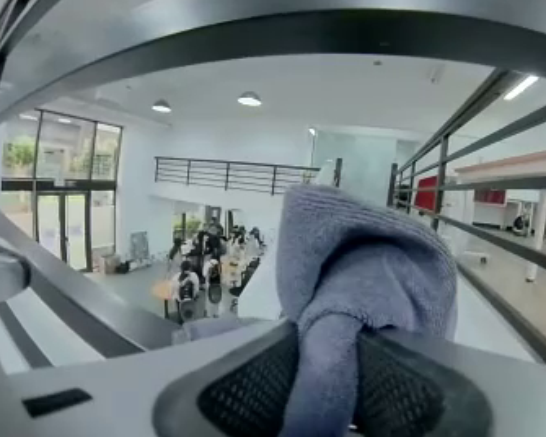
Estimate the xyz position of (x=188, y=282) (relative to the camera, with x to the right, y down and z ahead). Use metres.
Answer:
(-1.703, 1.277, 4.891)

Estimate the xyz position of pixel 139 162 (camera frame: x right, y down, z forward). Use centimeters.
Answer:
(-458.3, -182.8, 803.2)

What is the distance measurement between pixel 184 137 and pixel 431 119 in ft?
24.84

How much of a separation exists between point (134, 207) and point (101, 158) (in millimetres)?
1914

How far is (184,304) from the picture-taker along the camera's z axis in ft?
15.96

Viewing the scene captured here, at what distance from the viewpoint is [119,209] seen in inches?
303.44

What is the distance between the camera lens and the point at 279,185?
22.857 ft

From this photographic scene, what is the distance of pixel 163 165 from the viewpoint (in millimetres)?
8427

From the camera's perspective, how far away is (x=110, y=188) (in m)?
7.50

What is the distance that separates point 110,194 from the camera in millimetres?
7531

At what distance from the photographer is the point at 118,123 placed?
23.472 feet

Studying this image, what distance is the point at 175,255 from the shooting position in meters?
6.30

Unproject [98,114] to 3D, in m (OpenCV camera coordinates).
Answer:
(-5.300, -2.927, 6.480)

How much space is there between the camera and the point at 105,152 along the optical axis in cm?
714.1
